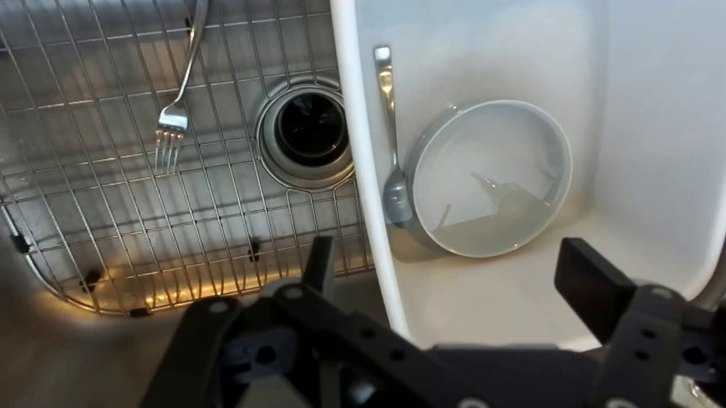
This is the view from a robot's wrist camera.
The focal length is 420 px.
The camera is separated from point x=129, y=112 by 43 centimetres.
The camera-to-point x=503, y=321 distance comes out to 40 centimetres.
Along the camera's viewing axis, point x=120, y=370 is 44 centimetres out.
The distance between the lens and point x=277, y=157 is 48 centimetres.
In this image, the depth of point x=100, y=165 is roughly 44 centimetres.
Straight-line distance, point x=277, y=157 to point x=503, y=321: 30 centimetres.
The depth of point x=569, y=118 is 47 centimetres.
